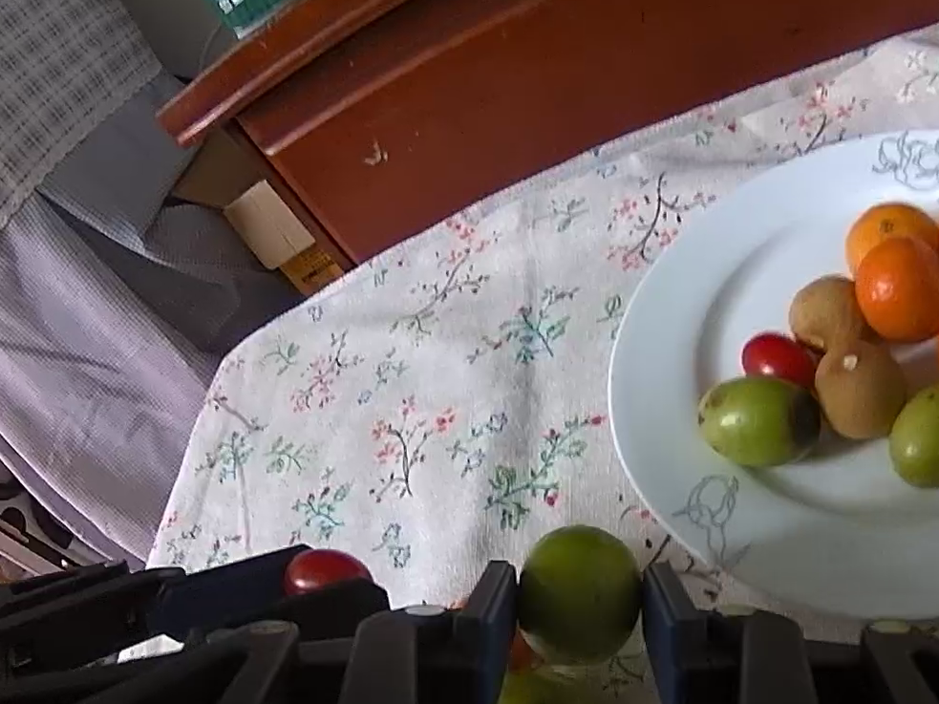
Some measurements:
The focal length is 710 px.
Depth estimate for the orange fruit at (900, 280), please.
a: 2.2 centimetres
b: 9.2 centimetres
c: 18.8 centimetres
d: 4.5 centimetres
c: 18.8 centimetres
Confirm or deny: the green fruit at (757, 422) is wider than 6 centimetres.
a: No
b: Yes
a: No
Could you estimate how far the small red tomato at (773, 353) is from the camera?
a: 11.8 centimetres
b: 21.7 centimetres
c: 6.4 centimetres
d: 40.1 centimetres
b: 21.7 centimetres
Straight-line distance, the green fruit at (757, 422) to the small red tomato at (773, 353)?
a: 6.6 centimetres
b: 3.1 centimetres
b: 3.1 centimetres
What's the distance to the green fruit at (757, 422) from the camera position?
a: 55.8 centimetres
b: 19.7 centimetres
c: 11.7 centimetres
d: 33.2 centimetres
b: 19.7 centimetres
